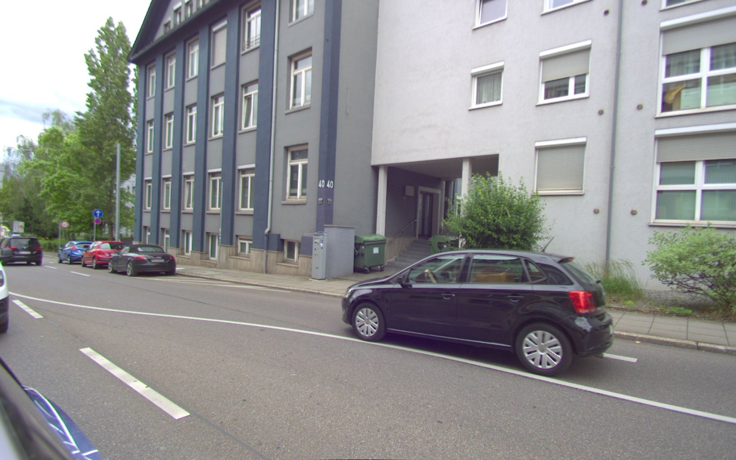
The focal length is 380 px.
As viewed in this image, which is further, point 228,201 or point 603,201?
point 228,201

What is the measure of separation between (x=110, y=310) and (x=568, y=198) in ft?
39.5

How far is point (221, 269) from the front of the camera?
62.2 feet

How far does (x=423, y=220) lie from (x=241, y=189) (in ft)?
30.5

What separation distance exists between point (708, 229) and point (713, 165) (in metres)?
2.84

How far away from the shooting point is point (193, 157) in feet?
70.9

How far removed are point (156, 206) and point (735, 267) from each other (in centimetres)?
2660

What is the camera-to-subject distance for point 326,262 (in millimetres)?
14045

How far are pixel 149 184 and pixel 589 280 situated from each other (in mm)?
27668

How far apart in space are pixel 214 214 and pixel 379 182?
9.24m

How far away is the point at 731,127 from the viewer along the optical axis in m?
9.06

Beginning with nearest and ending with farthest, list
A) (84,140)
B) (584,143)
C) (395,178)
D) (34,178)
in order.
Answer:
(584,143)
(395,178)
(84,140)
(34,178)

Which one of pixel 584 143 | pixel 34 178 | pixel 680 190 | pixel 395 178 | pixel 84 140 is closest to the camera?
pixel 680 190

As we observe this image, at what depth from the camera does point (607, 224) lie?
10579 mm

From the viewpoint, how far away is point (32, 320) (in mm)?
6895

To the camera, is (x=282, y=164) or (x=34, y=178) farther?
(x=34, y=178)

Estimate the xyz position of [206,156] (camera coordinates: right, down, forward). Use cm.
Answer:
(-837, -376, 2053)

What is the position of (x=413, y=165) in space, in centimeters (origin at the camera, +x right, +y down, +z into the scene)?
(224, -270, 1680)

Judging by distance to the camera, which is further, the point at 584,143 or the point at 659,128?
the point at 584,143

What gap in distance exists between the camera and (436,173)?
749 inches

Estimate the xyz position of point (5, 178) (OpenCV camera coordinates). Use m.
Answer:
(-61.48, -8.42, 65.81)

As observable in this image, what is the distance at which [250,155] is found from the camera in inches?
698

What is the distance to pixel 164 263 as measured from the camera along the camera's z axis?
16.4 metres
